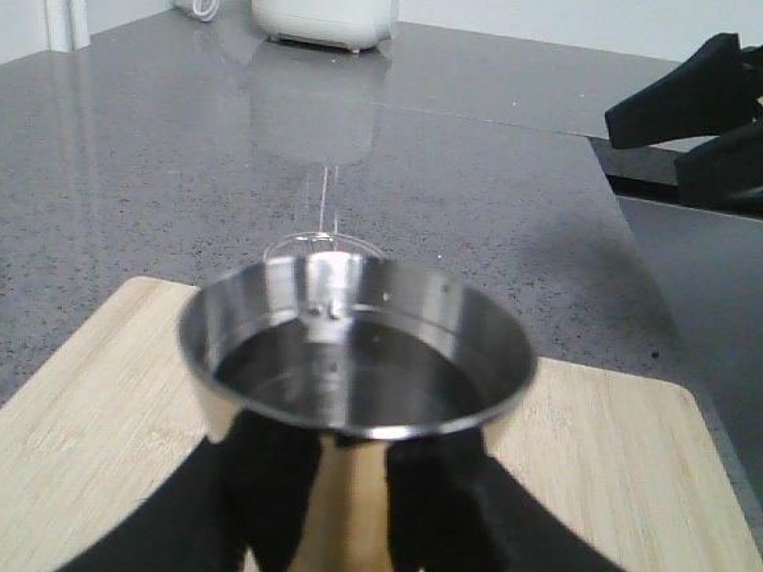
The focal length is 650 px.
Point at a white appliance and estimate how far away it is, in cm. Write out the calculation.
Pixel: (336, 12)
Edge pixels: (254, 15), (397, 15)
Apparent span = 397 - 254 = 143 px
Real span: about 20.4 cm
Distance = focal length * real span / apparent span = 650 * 20.4 / 143 = 92.7 cm
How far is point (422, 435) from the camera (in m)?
0.072
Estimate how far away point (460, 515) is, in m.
0.086
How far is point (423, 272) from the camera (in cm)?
11.1
